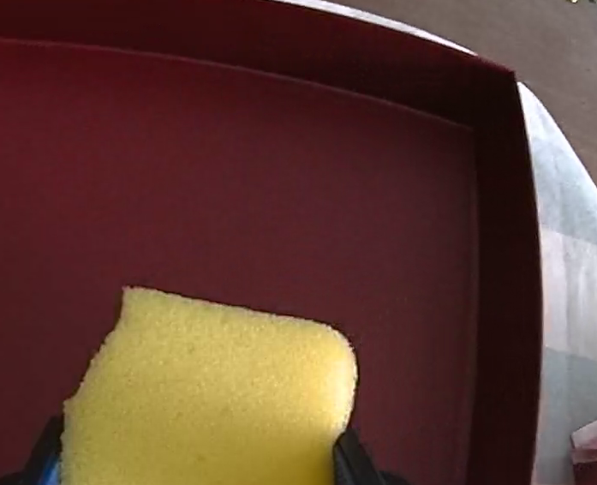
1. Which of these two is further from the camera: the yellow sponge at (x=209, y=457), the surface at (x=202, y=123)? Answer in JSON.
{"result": "surface at (x=202, y=123)"}
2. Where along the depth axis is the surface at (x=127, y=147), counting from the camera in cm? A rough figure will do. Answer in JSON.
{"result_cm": 19}
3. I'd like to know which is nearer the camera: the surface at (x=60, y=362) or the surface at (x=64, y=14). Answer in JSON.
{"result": "surface at (x=60, y=362)"}
